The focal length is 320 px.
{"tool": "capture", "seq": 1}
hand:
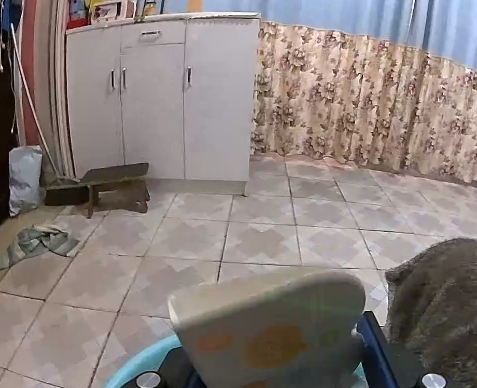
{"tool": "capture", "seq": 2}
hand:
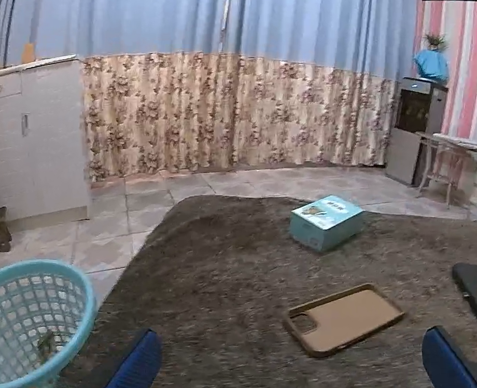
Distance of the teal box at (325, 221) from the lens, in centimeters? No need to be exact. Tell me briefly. 49 centimeters, roughly.
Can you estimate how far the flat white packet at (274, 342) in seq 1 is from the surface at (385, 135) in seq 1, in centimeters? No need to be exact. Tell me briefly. They're about 232 centimeters apart.
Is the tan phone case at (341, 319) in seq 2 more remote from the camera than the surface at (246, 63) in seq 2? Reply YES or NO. NO
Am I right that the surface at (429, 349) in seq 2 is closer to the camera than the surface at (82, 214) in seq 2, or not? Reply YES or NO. YES
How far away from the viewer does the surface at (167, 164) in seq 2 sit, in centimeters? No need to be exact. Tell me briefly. It's about 250 centimeters away.
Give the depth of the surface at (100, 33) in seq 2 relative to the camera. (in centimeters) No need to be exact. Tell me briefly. Estimated at 194 centimeters.
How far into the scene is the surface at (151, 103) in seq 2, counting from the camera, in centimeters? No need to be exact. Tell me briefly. The camera is 229 centimeters from the surface at (151, 103) in seq 2.
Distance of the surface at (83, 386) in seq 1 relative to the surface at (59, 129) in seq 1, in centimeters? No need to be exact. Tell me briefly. The distance is about 132 centimeters.
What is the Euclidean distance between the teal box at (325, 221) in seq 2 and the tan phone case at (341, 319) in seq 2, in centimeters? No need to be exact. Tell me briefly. Just about 18 centimeters.
